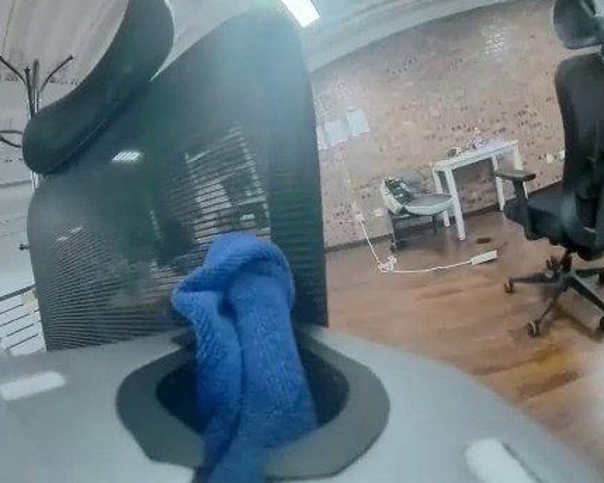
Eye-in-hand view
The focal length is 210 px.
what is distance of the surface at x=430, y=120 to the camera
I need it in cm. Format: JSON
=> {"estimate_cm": 204.0}
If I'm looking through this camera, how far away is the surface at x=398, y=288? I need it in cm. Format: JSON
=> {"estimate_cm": 163.3}
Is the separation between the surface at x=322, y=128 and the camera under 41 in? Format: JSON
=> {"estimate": false}
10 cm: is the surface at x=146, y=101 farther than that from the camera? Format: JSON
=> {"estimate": true}
